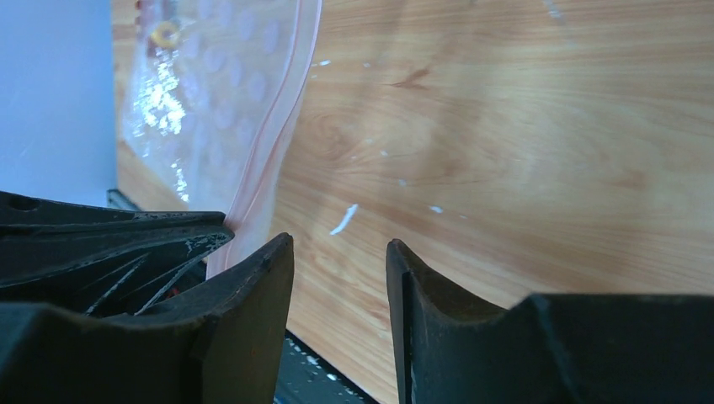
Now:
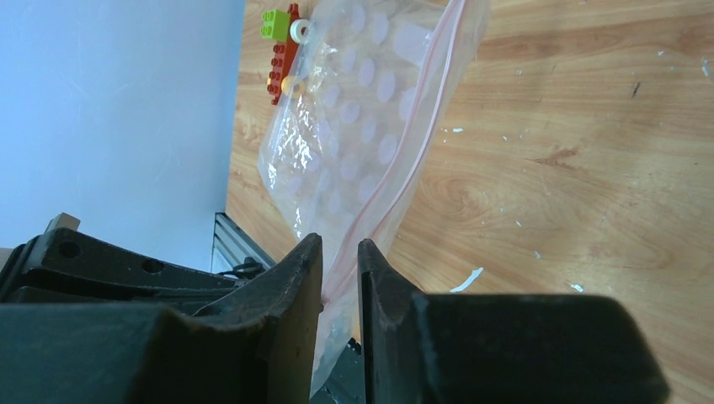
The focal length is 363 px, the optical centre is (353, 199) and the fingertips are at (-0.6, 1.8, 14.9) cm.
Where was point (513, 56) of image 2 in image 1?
out of view
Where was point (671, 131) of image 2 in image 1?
[504, 39]
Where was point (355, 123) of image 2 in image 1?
[221, 69]
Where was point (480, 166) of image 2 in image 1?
[346, 98]
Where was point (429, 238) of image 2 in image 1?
[307, 182]
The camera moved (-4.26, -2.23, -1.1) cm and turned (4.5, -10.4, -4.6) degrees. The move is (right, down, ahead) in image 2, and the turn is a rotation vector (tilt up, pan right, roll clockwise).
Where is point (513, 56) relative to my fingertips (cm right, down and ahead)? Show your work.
In image 1: out of view, so can't triangulate
Depth by eye ≈ 22.3 cm
Right of the camera = (x - centre x) * depth / focal length = (513 - 353) * 22.3 / 363 = 9.8 cm
Down from the camera = (y - centre y) * depth / focal length = (56 - 199) * 22.3 / 363 = -8.8 cm
From the fingertips = (right, down, depth) - fingertips = (9.8, -8.8, 22.3) - (-0.6, 1.8, 14.9) = (10.4, -10.6, 7.4) cm
Between the fingers? no
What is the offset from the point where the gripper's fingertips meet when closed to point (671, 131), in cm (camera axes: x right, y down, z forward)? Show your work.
In image 1: (504, 39)
Lens distortion: small
Corrected for the turn = (504, 39) rotated by (-4.5, 10.4, 4.6) degrees = (595, 74)
Parallax in x = 595 - 671 = -76 px
Pixels from centre = 595 - 353 = 242 px
Depth = (focal length * move right - pixels from centre * move ahead) / parallax = (363 * (-4.26) - 242 * (-1.1)) / (-76) = (-1546.38 - (-266.2)) / (-76) = -1280.18 / (-76) = 16.8 cm
Right of the camera ≈ 15.0 cm
Down from the camera ≈ -3.2 cm
From the fingertips = (right, down, depth) - fingertips = (15.0, -3.2, 16.8) - (-0.6, 1.8, 14.9) = (15.6, -5.0, 1.9) cm
Between the fingers? no
